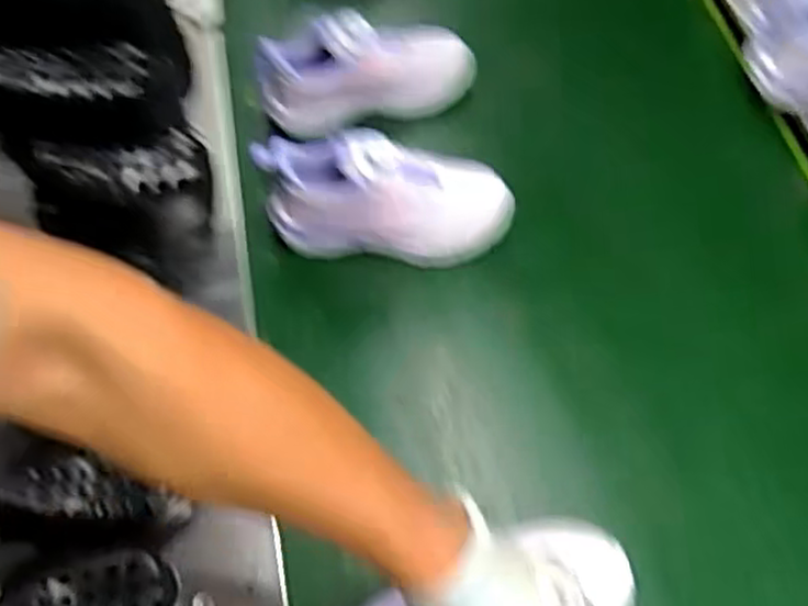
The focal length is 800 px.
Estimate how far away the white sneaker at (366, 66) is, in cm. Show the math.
Edge pixels: (259, 87), (471, 49)
Physical size across the view ~ 22.1 cm
Apparent size = sqrt((471 - 259)**2 + (87 - 49)**2) = 215 px
Distance = focal length * physical size / apparent size = 800 * 22.1 / 215 = 82.2 cm
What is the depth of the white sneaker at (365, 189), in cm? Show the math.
Edge pixels: (268, 188), (514, 210)
Physical size across the view ~ 22.4 cm
Apparent size = sqrt((514 - 268)**2 + (210 - 188)**2) = 247 px
Distance = focal length * physical size / apparent size = 800 * 22.4 / 247 = 72.6 cm
